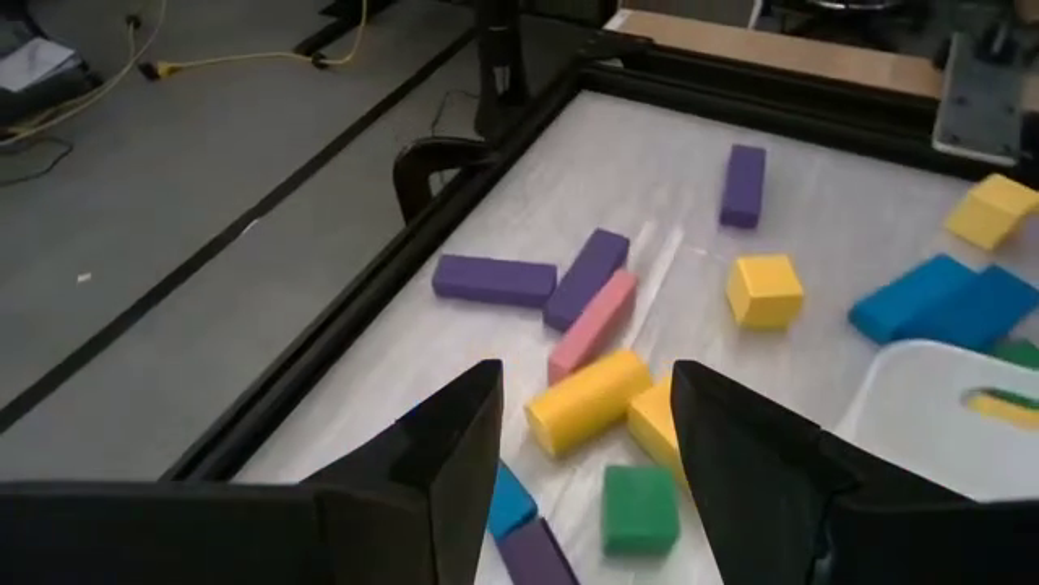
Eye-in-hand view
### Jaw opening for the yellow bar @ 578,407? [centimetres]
I'd say 3.0 centimetres.

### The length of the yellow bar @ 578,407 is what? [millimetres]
close to 65 millimetres

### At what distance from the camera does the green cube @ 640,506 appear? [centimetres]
I'd estimate 22.3 centimetres.

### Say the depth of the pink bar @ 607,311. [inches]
Estimated at 11.6 inches.

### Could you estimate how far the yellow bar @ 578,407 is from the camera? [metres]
Depth: 0.256 metres.

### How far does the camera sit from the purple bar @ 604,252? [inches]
Approximately 13.2 inches.

